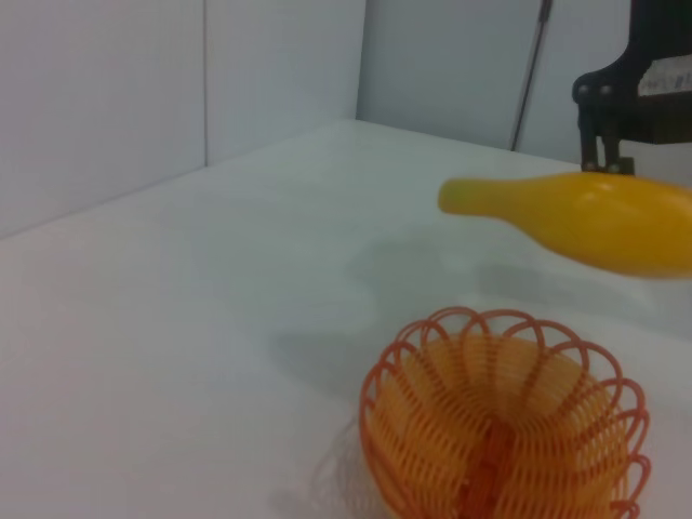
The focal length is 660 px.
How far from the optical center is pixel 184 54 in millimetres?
627

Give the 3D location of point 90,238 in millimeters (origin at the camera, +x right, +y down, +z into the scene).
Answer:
(-199, -20, 532)

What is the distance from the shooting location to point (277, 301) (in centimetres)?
46.8

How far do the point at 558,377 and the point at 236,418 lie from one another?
179 mm

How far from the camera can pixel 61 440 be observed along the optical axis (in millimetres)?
325

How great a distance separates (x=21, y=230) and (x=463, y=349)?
363mm

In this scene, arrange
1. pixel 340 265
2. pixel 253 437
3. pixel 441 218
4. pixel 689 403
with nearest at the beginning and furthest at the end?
pixel 253 437 < pixel 689 403 < pixel 340 265 < pixel 441 218

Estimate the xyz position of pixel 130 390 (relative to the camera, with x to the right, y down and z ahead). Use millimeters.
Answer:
(-114, 70, 363)

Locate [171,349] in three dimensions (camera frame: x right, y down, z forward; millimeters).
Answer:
(-102, 53, 403)

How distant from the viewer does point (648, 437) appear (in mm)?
369

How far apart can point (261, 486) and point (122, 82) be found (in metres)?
0.397

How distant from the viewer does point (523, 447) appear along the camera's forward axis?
0.338 meters

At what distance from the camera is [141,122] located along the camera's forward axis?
0.604 meters

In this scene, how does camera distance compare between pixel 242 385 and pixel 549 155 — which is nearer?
pixel 242 385

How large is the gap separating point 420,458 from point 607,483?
0.085m

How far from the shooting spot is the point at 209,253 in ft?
1.731

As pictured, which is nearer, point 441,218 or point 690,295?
point 690,295

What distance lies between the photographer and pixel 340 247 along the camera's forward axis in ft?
1.842

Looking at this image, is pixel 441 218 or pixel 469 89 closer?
pixel 441 218

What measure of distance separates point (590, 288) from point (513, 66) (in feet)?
1.465

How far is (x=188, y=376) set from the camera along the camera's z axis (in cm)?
37.9

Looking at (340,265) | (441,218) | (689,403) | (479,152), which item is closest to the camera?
(689,403)

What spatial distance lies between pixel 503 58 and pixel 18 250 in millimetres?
650
